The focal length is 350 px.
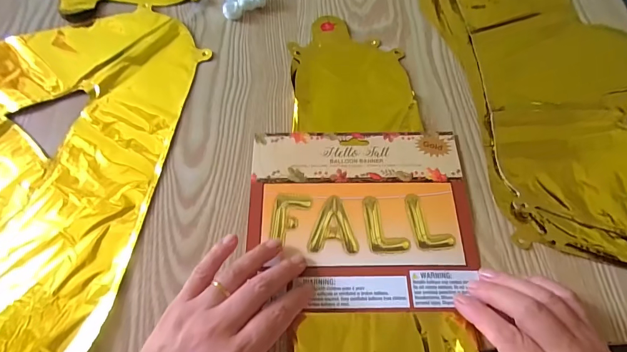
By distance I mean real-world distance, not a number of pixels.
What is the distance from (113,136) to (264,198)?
0.160 metres

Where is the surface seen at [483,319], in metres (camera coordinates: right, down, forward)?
(0.119, 0.100, 0.247)

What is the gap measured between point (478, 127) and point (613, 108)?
141 millimetres

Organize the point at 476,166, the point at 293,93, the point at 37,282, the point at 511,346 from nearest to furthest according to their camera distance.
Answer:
the point at 511,346, the point at 37,282, the point at 476,166, the point at 293,93

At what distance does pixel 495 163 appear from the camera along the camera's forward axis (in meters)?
0.332

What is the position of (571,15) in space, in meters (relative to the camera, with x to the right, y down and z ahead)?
(0.309, -0.193, 0.423)

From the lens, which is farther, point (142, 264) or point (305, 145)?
point (305, 145)

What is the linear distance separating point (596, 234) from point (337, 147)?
0.762 ft

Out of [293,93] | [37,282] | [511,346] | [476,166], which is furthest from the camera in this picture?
[293,93]

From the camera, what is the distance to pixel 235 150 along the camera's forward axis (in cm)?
33.9

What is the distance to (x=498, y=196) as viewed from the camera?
0.317m

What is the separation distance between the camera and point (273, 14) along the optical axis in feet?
1.393

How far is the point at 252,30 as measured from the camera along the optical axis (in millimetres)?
413

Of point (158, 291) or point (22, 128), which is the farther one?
point (22, 128)

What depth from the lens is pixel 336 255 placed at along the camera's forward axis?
289 millimetres

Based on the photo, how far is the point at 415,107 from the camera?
0.361 meters

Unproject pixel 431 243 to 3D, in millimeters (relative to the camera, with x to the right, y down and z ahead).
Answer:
(98, 56, 294)

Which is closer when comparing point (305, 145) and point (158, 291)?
point (158, 291)

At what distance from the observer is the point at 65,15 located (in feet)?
1.374

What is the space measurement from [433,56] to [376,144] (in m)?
0.139

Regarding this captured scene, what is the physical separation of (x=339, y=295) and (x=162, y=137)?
0.220 meters

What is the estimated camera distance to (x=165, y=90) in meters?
0.366

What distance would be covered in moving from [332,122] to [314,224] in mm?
111
